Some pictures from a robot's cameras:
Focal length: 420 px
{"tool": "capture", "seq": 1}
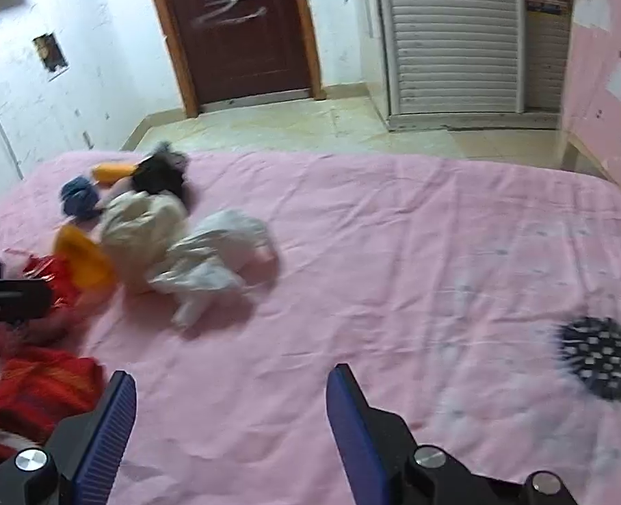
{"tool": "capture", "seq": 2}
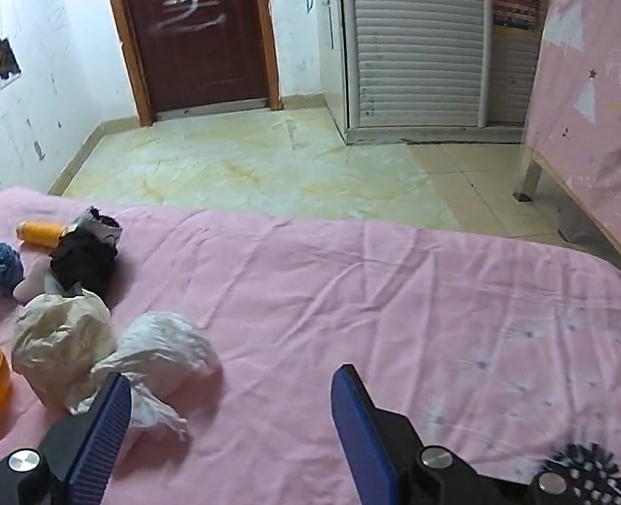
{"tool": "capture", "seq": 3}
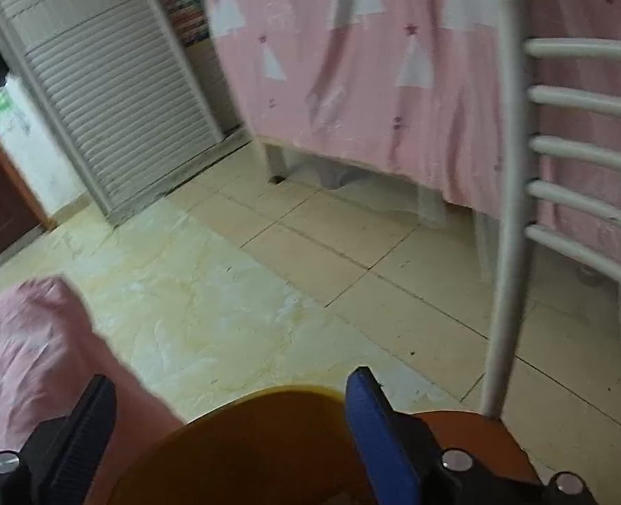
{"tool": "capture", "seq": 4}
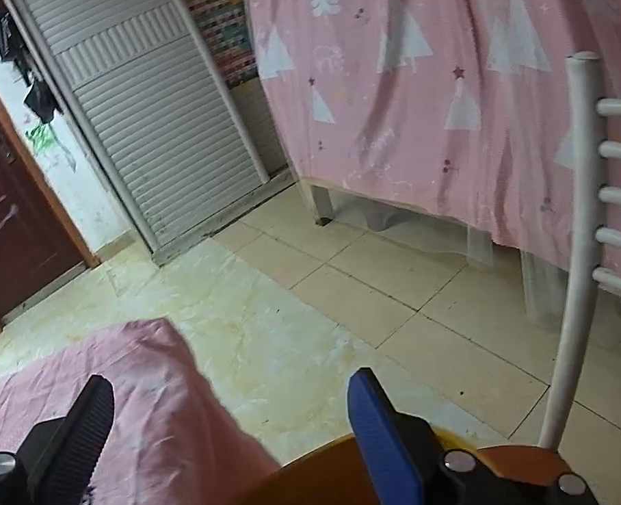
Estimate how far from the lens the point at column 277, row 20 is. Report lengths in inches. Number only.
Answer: 55.2
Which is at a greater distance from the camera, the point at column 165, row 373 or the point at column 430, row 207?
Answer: point at column 430, row 207
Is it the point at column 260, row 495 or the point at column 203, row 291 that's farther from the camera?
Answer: point at column 203, row 291
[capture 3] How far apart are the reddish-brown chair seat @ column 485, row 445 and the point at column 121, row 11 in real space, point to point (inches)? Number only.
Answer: 84.8
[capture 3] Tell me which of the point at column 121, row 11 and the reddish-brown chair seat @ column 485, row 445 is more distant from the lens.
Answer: point at column 121, row 11
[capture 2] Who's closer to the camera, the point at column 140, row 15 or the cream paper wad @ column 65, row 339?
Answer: cream paper wad @ column 65, row 339
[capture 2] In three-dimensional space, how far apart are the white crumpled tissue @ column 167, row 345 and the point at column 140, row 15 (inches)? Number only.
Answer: 100.0
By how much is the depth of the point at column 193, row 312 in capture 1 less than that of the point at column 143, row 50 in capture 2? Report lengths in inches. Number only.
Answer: 78.4
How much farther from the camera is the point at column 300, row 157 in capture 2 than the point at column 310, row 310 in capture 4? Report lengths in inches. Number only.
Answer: 20.3
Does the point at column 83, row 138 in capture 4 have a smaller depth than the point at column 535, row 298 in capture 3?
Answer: no
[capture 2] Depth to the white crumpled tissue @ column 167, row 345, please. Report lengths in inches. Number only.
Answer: 6.8
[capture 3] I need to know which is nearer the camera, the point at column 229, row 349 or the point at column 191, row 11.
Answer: point at column 229, row 349
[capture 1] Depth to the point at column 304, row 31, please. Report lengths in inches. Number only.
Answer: 89.6
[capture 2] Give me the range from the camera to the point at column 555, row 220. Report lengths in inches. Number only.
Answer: 62.5
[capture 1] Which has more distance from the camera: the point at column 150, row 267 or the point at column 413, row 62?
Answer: point at column 413, row 62
